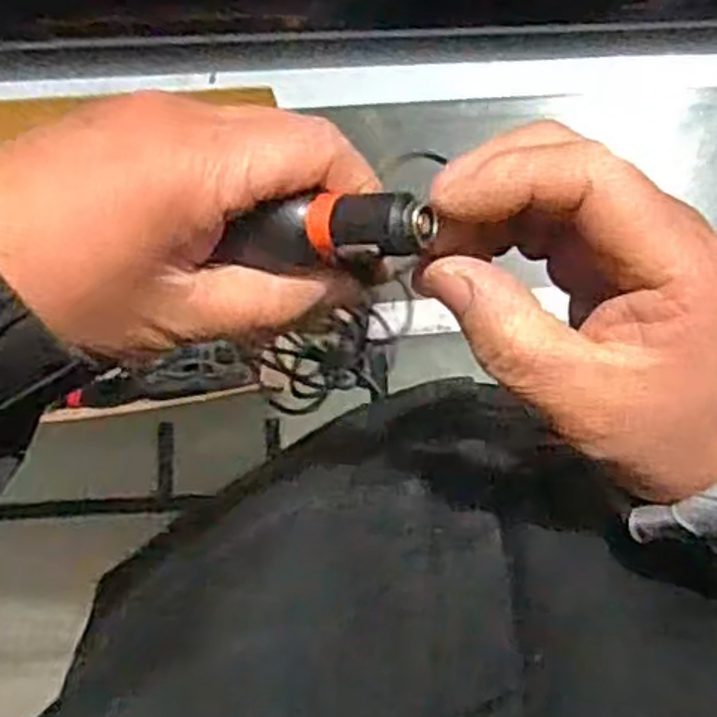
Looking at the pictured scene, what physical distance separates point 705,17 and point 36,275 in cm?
70.4

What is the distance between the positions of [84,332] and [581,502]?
18.5cm

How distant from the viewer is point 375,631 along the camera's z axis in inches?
11.76

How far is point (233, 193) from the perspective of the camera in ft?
0.829

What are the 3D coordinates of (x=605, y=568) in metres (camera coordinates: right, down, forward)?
(0.082, 0.068, 0.300)

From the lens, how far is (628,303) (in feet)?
0.820

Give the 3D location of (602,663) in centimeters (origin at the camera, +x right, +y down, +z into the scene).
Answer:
(7.1, 8.6, 26.5)

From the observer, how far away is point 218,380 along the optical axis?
73.2 cm

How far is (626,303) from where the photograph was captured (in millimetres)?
250

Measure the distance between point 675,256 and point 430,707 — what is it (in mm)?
141

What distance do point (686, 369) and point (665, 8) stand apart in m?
0.644

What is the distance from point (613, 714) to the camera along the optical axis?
0.251 meters

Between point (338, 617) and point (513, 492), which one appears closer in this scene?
point (338, 617)

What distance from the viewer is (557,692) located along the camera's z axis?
26.0cm

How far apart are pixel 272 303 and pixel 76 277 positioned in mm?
58

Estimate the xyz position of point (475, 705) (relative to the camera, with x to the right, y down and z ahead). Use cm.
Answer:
(3.4, 9.4, 26.3)

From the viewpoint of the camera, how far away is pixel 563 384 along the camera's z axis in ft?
0.829

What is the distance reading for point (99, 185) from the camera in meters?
0.247

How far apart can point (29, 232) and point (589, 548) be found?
0.663 ft
